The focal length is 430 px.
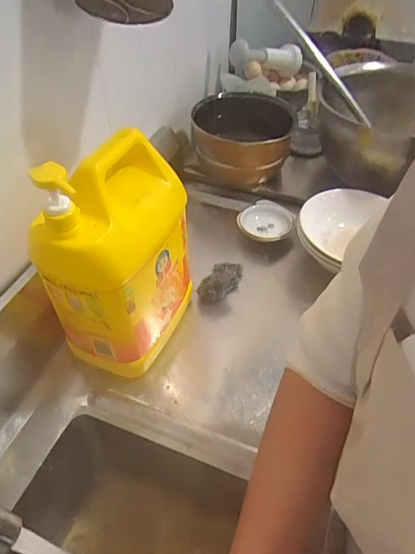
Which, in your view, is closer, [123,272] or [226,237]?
[123,272]

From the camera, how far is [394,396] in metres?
0.24

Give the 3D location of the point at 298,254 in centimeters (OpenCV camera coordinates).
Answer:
(15.8, -4.0, 73.8)

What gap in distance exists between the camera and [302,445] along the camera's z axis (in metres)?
0.39

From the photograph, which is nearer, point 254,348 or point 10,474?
point 10,474

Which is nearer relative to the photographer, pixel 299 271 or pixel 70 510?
pixel 70 510

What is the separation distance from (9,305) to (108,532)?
1.196 ft

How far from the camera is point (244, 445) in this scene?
0.53 metres

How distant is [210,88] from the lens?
994 mm

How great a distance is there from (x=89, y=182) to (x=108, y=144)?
0.189 ft

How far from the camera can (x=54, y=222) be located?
408 mm

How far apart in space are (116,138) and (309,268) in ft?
1.30

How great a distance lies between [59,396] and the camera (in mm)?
574

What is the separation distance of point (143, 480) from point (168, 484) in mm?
39

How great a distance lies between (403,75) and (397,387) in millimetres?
727

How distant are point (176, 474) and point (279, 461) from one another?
0.33m

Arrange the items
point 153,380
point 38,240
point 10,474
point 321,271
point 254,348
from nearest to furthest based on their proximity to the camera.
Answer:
point 38,240
point 10,474
point 153,380
point 254,348
point 321,271

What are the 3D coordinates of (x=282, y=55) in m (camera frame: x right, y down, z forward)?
(0.173, -0.515, 0.990)

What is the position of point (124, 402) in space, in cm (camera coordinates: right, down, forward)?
(-11.1, 16.8, 57.2)

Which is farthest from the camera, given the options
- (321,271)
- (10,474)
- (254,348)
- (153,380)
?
(321,271)

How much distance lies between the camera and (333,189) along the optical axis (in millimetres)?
730

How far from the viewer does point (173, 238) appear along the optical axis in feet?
1.77

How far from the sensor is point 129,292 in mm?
478
